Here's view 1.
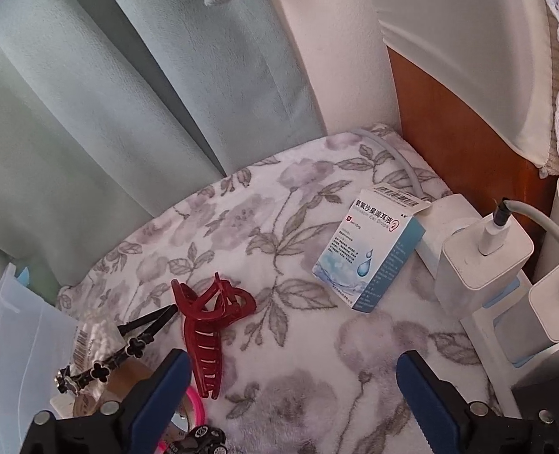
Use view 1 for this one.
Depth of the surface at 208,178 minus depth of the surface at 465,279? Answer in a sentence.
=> The depth gap between the surface at 465,279 and the farther surface at 208,178 is 22.7 cm.
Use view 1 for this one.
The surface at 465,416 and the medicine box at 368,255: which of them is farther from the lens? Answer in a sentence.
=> Checking the surface at 465,416 against the medicine box at 368,255, the farther from the camera turns out to be the medicine box at 368,255.
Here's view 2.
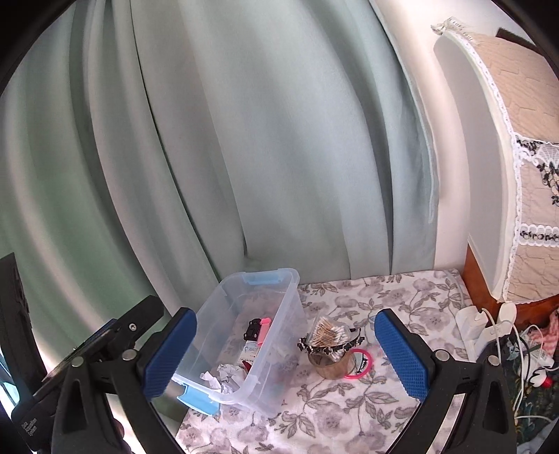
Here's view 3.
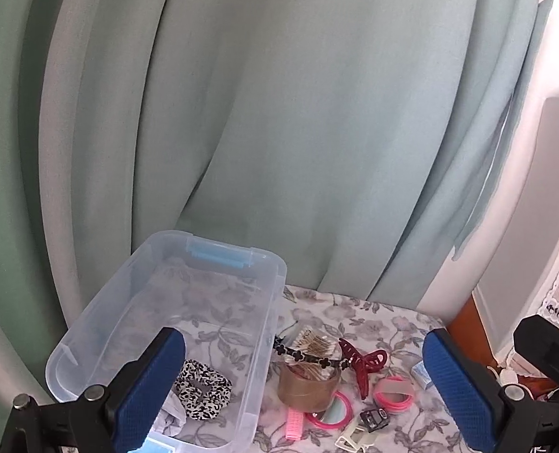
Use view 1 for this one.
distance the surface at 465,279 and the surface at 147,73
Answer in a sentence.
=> The surface at 147,73 lies at a distance from the surface at 465,279 of about 28.2 cm.
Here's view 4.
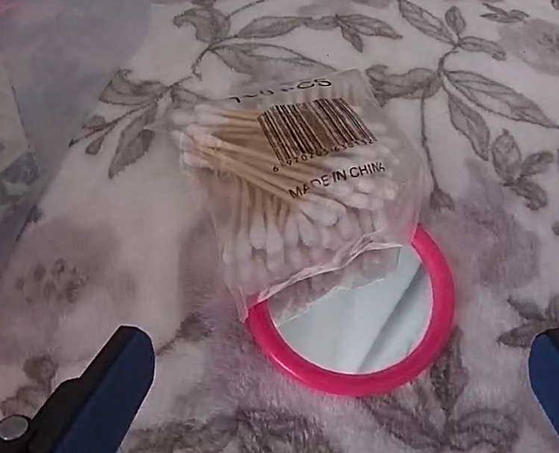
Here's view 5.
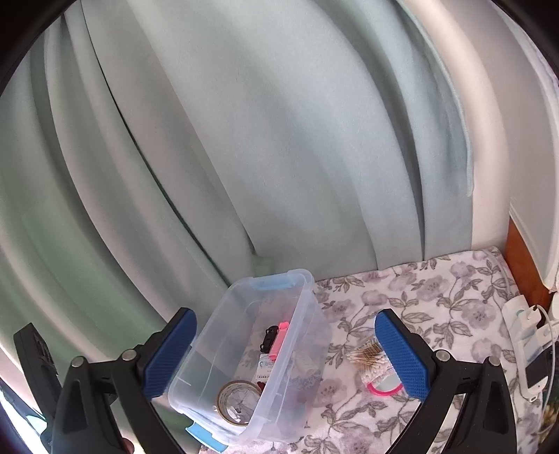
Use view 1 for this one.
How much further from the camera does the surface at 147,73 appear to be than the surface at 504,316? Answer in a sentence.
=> The range offset of the surface at 147,73 beyond the surface at 504,316 is 10.5 cm.
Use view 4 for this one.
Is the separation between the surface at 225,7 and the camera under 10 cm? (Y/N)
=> N
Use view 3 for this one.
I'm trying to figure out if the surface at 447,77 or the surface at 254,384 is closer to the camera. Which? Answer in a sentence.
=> For the surface at 447,77 versus the surface at 254,384, closer to the camera is the surface at 254,384.
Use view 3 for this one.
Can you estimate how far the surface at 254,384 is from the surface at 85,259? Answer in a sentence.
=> The Euclidean distance from the surface at 85,259 to the surface at 254,384 measures 33.2 cm.
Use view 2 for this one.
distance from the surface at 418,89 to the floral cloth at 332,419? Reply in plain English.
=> Straight-line distance, the surface at 418,89 to the floral cloth at 332,419: 60.2 cm.
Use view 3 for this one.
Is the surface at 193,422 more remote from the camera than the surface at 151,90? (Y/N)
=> N
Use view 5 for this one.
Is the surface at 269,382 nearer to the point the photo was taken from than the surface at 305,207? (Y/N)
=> Y
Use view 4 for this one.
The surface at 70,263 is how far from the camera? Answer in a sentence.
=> The camera is separated from the surface at 70,263 by 17.1 cm.
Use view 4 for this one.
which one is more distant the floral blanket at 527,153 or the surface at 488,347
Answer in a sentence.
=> Between the floral blanket at 527,153 and the surface at 488,347, the more distant from the lens is the floral blanket at 527,153.
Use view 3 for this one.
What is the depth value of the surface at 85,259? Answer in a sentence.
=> The distance from the camera to the surface at 85,259 is 38.5 cm.
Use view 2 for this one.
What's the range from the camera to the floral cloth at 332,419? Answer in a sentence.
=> The depth of the floral cloth at 332,419 is 27.8 cm.
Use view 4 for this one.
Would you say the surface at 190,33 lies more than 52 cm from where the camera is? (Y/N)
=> N
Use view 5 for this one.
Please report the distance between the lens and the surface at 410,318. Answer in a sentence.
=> The z-distance from the camera to the surface at 410,318 is 34.2 cm.
